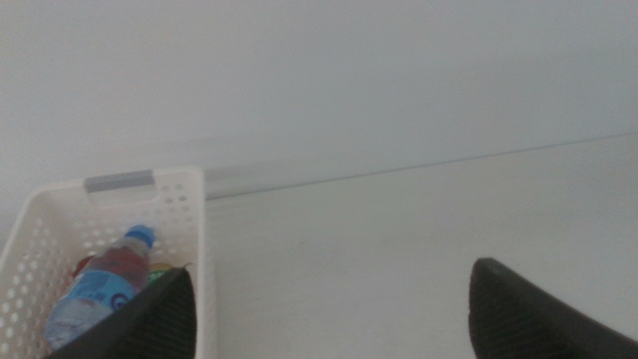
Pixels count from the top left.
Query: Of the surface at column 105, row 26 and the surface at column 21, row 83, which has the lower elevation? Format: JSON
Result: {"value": "surface at column 21, row 83"}
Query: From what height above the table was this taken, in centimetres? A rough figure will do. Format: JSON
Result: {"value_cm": 46}
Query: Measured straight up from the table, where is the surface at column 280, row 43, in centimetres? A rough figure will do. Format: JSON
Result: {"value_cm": 23}
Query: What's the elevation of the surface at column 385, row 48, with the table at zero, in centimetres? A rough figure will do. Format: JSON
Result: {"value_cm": 21}
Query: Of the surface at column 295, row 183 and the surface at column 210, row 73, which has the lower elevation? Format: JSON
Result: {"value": "surface at column 295, row 183"}
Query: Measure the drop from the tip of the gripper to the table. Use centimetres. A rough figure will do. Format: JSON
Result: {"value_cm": 36}
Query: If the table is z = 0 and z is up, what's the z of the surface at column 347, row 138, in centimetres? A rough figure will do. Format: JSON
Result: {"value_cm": 7}
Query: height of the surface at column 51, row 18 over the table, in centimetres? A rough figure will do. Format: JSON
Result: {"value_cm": 29}
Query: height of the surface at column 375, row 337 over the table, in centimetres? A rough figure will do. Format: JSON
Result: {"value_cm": 0}
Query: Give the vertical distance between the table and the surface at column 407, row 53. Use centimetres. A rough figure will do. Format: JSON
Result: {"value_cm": 20}
